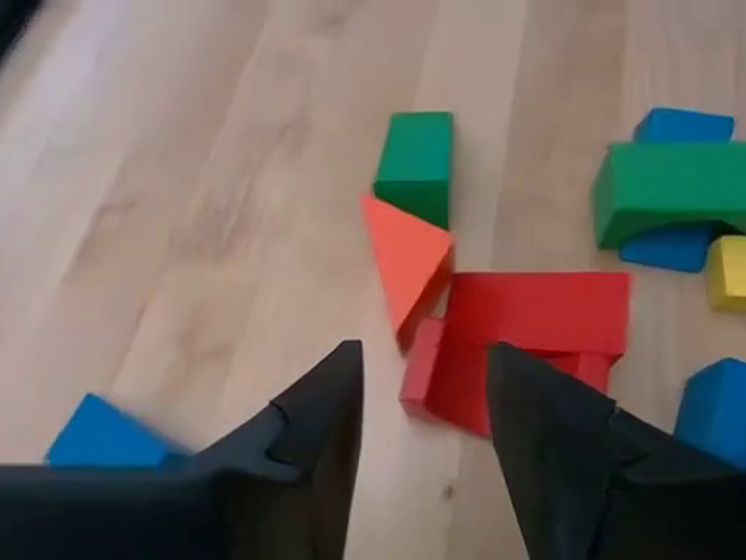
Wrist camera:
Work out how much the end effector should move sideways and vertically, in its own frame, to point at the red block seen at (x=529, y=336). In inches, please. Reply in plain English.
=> The in-plane displacement from the gripper axis to the red block seen at (x=529, y=336) amounts to 1.7 in to the right and 0.8 in down.
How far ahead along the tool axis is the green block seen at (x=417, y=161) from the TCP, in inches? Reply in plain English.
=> The green block seen at (x=417, y=161) lies ahead of the gripper tips, along the gripper axis, by 4.4 in.
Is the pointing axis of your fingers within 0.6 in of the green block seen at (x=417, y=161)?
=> No.
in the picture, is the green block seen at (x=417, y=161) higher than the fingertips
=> Yes.
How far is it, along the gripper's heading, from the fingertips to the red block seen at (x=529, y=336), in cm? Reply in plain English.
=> For the fingertips to be even with the red block seen at (x=529, y=336), the arm must advance 6.1 cm.
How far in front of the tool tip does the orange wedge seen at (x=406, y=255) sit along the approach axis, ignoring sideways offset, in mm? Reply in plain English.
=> The axial distance from the jaws to the orange wedge seen at (x=406, y=255) is 73 mm.
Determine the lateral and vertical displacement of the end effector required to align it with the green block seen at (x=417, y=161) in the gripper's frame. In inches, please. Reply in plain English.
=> The in-plane displacement from the gripper axis to the green block seen at (x=417, y=161) amounts to 0.2 in to the right and 1.3 in up.
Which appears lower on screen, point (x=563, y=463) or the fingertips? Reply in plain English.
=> In the shot, point (x=563, y=463) appears lower than the fingertips.
